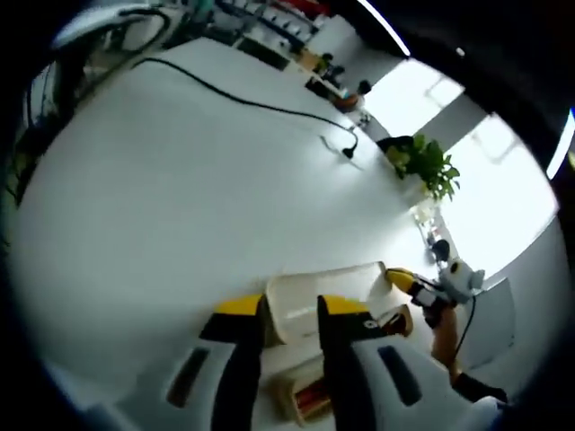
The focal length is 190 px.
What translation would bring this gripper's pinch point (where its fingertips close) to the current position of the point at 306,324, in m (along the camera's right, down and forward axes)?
(0.015, 0.045, 0.016)

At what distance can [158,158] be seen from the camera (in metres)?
0.148

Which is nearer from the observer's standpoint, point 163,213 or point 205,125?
point 163,213

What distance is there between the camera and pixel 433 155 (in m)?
0.697

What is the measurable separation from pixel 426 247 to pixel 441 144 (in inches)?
92.40

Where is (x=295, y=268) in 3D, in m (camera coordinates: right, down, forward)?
(0.002, 0.057, 0.189)

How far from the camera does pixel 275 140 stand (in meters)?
0.310

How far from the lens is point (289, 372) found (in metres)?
0.108

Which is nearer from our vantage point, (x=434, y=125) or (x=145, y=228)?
(x=145, y=228)

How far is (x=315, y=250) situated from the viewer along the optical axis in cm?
22.3

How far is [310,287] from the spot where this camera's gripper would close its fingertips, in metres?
0.052

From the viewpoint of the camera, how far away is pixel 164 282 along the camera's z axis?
0.105 meters

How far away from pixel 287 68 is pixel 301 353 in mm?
2854

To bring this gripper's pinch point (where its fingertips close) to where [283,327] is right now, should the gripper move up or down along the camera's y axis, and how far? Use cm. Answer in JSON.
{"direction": "down", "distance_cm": 3.8}

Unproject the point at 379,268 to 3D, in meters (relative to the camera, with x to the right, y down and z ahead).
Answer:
(0.147, 0.094, 0.283)

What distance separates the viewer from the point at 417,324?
0.961ft

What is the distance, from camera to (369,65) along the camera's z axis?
3273 mm

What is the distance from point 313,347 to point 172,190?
188 mm

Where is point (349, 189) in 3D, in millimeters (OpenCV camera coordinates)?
(122, -51, 392)

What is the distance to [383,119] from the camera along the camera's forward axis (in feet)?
9.719

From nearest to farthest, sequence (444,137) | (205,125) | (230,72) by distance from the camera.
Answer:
1. (205,125)
2. (230,72)
3. (444,137)

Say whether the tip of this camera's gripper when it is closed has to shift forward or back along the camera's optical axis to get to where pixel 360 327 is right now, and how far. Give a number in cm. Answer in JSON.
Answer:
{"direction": "back", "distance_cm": 5.2}

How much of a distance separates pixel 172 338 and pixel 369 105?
429.8 centimetres

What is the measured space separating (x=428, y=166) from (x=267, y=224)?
897 mm

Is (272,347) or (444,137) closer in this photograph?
(272,347)

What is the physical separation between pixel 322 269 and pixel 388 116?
3.708 m

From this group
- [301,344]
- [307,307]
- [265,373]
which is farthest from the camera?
[307,307]
